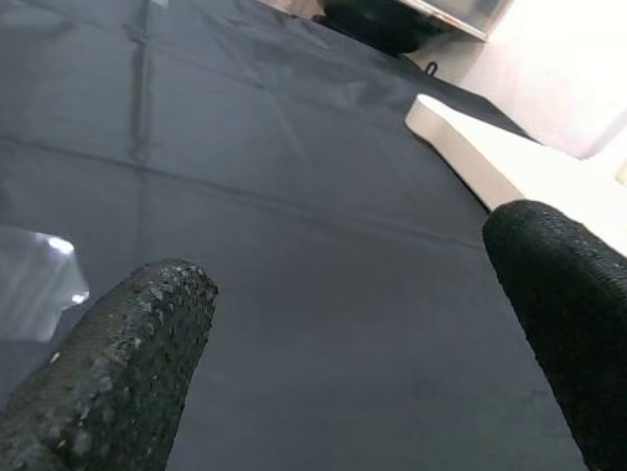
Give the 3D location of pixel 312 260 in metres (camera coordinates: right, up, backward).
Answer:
(0.000, -0.014, -0.279)

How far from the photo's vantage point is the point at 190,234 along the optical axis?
0.252m

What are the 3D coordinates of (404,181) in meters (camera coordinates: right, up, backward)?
(0.079, 0.046, -0.430)

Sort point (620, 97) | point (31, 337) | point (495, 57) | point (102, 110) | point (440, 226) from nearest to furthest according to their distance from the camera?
point (31, 337) → point (102, 110) → point (440, 226) → point (620, 97) → point (495, 57)

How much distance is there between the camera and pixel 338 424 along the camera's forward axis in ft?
0.647

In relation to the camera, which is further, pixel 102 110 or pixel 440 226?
pixel 440 226

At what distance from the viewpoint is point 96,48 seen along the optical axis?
1.222ft

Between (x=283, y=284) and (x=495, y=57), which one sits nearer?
(x=283, y=284)

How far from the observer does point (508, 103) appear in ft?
3.268

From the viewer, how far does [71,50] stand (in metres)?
0.354

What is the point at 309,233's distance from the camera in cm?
29.9

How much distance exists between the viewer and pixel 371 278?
289 mm

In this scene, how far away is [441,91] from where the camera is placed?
0.819 metres

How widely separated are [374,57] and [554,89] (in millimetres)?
379

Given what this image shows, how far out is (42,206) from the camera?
22.4 centimetres

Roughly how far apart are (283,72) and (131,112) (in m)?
0.234

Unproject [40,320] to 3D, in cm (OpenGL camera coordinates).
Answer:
(-9.6, -3.0, -17.9)

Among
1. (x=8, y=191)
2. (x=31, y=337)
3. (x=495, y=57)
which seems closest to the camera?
(x=31, y=337)

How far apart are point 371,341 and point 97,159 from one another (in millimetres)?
172

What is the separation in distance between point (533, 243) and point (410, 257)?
24.4cm

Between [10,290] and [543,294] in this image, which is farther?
[10,290]

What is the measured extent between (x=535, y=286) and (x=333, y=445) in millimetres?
129

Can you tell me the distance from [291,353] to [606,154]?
766 millimetres
